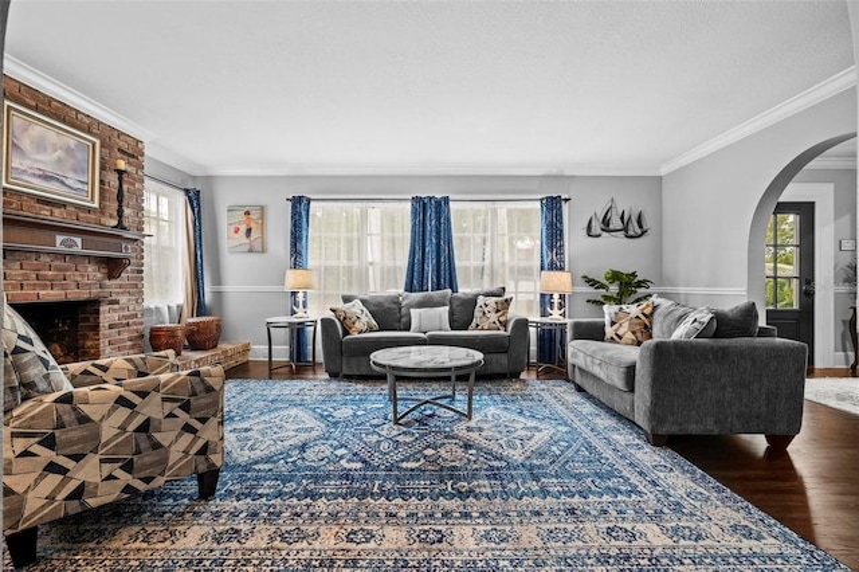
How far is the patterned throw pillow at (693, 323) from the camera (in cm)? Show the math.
Edges: (672, 333), (716, 327)
Real size ≈ 28.0 cm
Apparent size = √((716 - 672)² + (333 - 327)²) = 44 px
Focal length ≈ 460 px
Depth = focal length · real size / apparent size = 460 · 28.0 / 44 = 292.7 cm
